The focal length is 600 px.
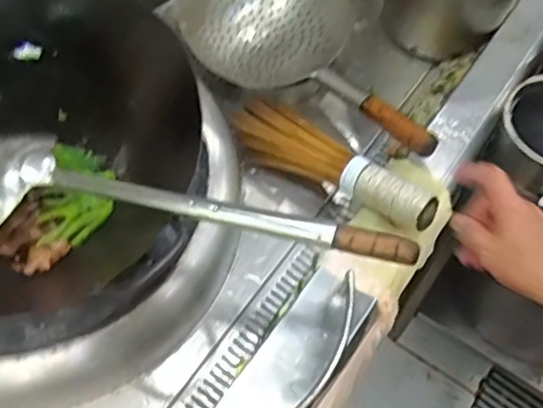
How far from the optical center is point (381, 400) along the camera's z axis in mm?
1335

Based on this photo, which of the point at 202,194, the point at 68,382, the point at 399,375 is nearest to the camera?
the point at 68,382

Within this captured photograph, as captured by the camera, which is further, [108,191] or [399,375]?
[399,375]

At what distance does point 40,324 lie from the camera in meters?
0.617

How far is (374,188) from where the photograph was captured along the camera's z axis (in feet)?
2.428

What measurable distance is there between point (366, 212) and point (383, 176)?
0.055 meters

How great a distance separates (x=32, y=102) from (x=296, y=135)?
339 millimetres

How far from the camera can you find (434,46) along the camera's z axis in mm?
944

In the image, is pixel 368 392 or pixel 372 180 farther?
pixel 368 392

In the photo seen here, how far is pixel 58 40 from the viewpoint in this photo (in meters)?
0.718

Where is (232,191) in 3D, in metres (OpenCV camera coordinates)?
(-0.052, -0.017, 0.801)

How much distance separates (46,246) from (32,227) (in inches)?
1.51

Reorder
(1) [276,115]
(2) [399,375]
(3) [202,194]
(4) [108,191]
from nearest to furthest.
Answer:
(4) [108,191] < (3) [202,194] < (1) [276,115] < (2) [399,375]

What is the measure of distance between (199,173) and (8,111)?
0.820ft

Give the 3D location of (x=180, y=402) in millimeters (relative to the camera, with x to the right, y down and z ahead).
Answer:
(-106, 232, 703)

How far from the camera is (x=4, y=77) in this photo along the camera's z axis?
2.400ft

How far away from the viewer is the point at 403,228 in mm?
755

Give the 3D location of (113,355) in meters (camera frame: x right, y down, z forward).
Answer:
(-0.179, 0.171, 0.677)

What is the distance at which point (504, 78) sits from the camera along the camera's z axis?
888 mm

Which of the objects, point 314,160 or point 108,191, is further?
point 314,160

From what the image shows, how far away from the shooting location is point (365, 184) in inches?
29.25

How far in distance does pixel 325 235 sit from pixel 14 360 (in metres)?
0.354

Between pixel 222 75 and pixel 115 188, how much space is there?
326mm
